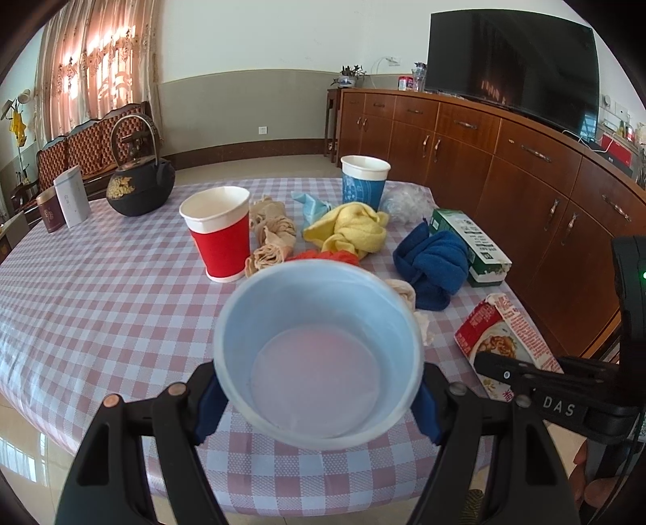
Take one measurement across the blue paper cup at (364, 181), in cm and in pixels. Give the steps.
Actual span ≈ 5.7 cm
Edge pixels: (342, 176), (384, 186)
Apparent span = √((384 - 342)² + (186 - 176)²) = 43 px
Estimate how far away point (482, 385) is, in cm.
15.3
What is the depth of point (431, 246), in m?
0.250
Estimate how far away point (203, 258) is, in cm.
22.1
